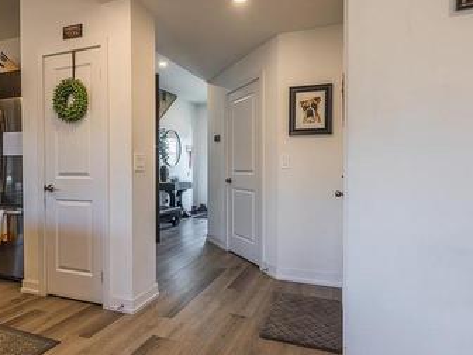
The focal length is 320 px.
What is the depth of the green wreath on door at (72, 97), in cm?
240.8
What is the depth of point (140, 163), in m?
2.39
